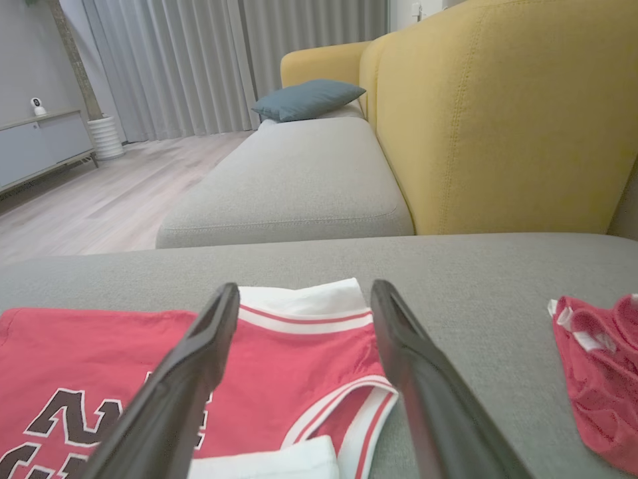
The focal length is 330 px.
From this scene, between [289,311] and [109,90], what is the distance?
4427 millimetres

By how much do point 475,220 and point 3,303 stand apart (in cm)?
72.8

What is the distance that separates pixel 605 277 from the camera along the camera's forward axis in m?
0.361

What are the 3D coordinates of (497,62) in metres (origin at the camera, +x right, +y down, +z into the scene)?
(0.244, -0.242, 0.474)

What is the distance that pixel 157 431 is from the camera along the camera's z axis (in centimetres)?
5.7

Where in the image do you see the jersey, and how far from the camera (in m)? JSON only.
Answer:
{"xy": [75, 359], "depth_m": 0.294}

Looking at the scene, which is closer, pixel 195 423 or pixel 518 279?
pixel 195 423

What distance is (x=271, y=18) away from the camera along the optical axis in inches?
129.97

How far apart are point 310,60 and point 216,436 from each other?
2.863 m

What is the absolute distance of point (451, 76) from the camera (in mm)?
518

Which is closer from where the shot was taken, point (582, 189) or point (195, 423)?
point (195, 423)

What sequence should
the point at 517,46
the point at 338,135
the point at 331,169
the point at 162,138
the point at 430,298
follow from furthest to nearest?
the point at 162,138
the point at 338,135
the point at 331,169
the point at 517,46
the point at 430,298

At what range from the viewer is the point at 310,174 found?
31.81 inches

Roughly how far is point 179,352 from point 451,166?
558mm

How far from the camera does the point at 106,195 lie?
210.1cm

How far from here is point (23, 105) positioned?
251.5 cm

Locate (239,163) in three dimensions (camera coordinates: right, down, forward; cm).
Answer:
(-23.5, -22.4, 97.5)

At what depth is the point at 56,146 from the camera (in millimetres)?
2434
